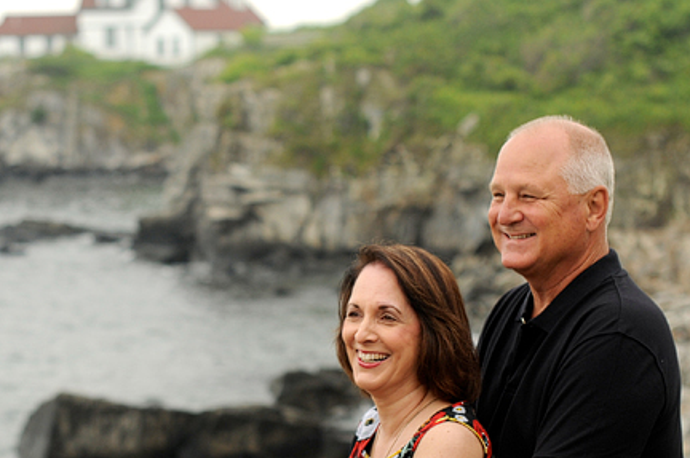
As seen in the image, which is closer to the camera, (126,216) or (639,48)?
(639,48)

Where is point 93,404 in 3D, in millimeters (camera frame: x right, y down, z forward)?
(-4712, 3300, 19791)

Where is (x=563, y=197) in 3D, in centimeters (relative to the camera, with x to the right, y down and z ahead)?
(62, -9, 320)

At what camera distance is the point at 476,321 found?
30284 mm

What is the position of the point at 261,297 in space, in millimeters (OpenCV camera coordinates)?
(-2884, 2359, 36922)

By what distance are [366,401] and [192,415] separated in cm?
500

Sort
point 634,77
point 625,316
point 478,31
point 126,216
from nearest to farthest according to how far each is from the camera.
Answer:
1. point 625,316
2. point 634,77
3. point 478,31
4. point 126,216

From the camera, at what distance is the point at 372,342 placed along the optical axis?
10.3 ft

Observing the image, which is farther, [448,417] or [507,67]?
[507,67]

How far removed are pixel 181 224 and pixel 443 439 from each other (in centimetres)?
4449

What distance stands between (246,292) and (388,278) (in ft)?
114

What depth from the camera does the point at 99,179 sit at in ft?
253

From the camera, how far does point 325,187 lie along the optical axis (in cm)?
4300

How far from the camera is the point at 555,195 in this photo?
3195 millimetres

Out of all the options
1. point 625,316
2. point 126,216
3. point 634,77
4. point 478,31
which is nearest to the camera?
point 625,316

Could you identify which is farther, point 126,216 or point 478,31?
point 126,216

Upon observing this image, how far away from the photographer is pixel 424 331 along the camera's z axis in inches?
124

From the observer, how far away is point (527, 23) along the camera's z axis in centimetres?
4616

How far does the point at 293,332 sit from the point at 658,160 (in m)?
12.5

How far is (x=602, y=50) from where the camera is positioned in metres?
41.1

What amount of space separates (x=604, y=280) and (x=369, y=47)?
46.7 meters

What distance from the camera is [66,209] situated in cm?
6195

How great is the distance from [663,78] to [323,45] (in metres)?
17.5
